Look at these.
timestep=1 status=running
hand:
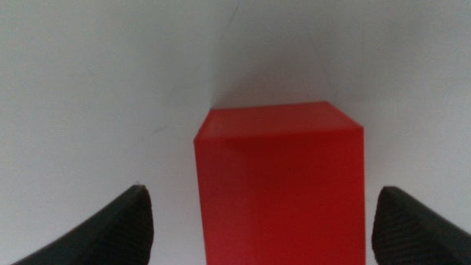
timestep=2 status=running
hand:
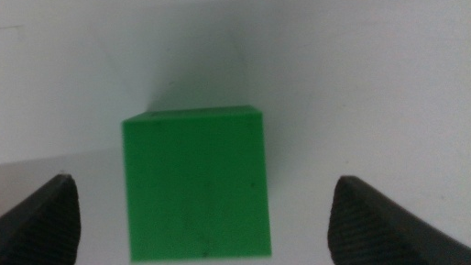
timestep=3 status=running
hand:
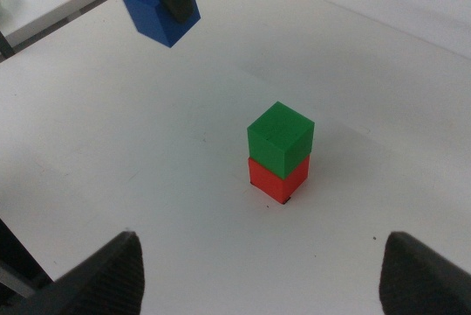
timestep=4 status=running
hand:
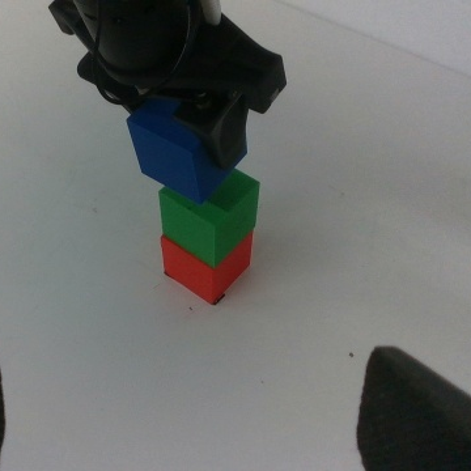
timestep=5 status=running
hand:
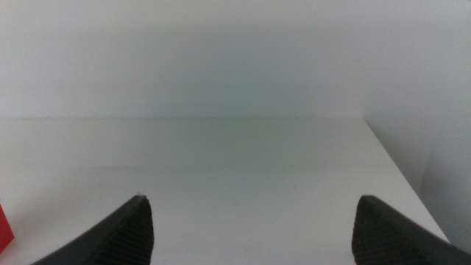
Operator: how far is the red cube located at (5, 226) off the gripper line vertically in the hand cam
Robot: Roughly 15.2 cm down.
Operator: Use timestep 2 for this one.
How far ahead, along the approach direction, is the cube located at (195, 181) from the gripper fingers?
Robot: Close to 2.4 cm.
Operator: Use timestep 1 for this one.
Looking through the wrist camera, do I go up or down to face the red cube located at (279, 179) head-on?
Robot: The gripper should go up.
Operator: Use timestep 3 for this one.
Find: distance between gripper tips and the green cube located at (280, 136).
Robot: Close to 28.0 cm.
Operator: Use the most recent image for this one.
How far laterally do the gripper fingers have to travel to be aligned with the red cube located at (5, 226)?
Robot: 25.9 cm to the left to line up with the red cube located at (5, 226).
